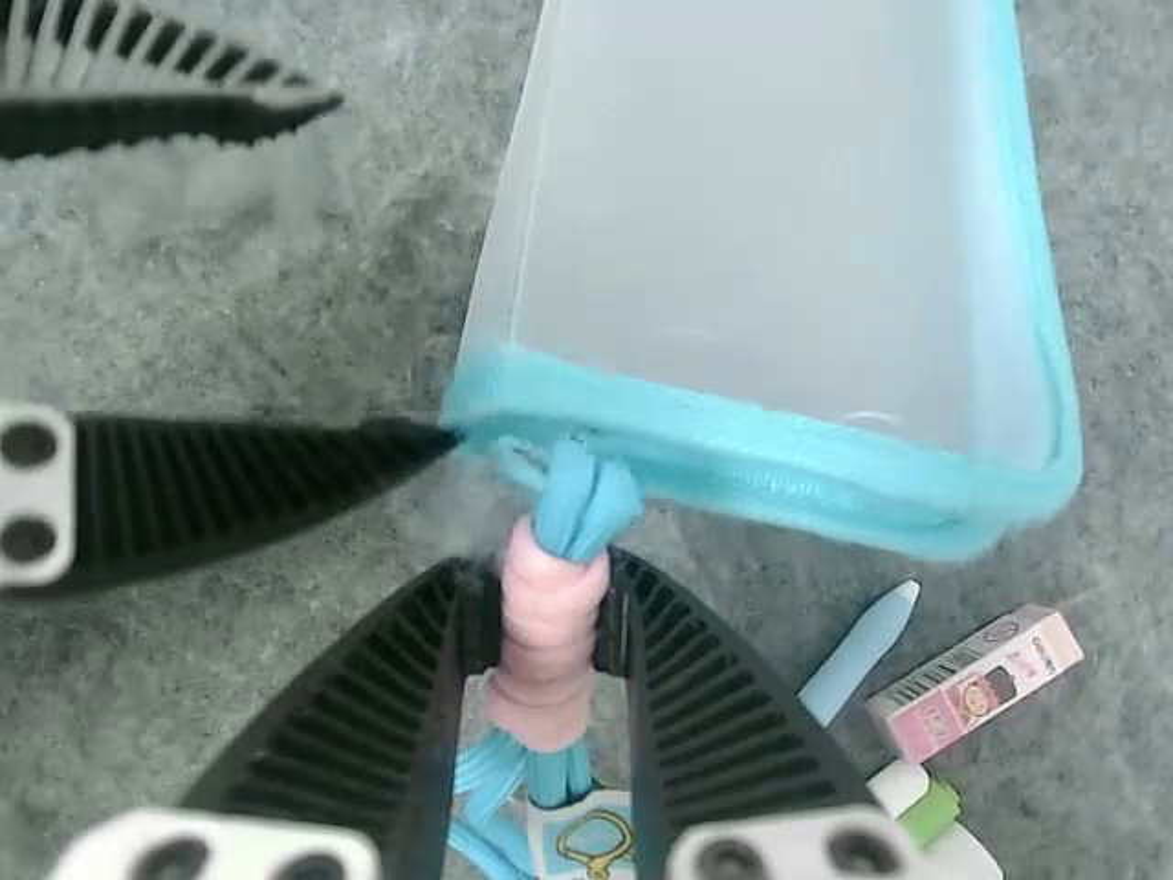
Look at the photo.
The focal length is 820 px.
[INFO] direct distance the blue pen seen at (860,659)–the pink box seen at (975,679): 31 millimetres.
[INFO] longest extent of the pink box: 59 millimetres.
